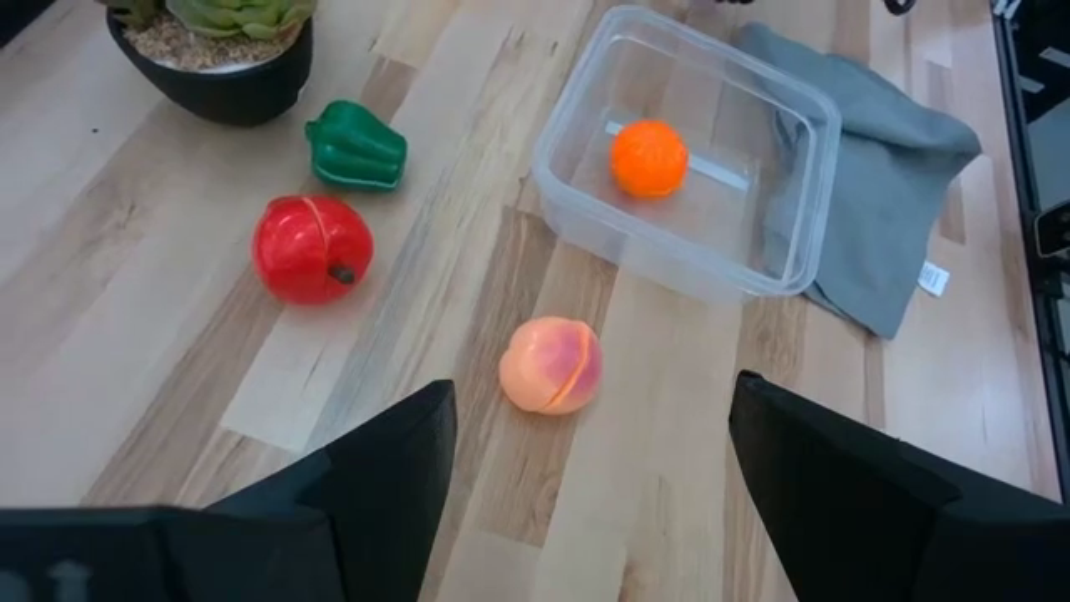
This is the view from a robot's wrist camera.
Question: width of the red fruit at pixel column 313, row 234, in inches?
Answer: 2.2 in

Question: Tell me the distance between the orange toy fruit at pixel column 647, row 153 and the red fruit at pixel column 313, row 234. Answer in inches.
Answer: 8.2 in

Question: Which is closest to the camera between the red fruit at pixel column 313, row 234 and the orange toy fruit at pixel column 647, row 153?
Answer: the red fruit

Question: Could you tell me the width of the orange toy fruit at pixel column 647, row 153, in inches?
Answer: 2.0 in

